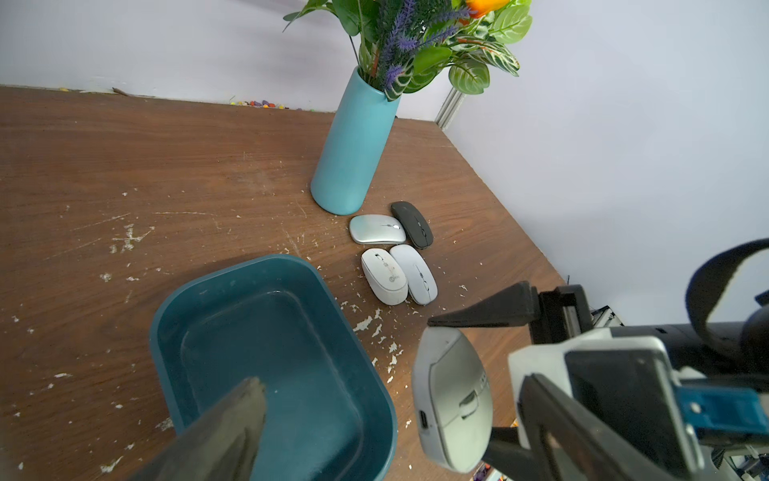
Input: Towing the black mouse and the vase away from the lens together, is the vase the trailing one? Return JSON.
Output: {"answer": "yes"}
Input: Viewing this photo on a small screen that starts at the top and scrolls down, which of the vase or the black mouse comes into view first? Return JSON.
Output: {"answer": "the vase"}
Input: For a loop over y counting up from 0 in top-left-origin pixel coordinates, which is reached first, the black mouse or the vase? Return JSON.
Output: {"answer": "the vase"}
